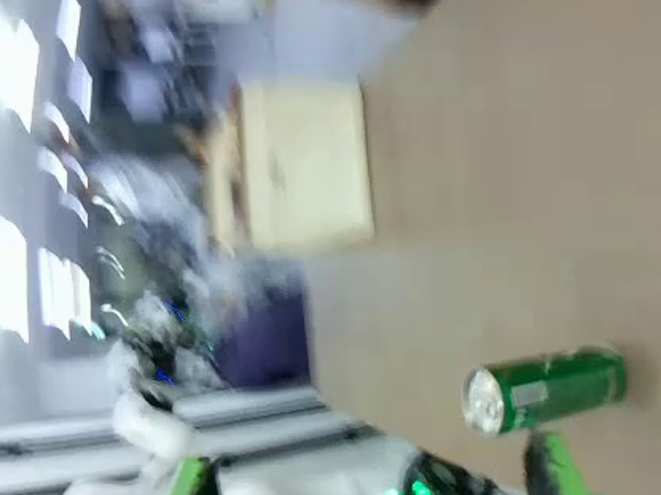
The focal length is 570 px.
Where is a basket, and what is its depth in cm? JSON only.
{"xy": [301, 169], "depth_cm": 84.1}
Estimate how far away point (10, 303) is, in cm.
389.1
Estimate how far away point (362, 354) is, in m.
0.973
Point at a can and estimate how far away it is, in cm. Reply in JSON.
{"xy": [542, 392], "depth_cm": 39.7}
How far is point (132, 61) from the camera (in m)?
4.232
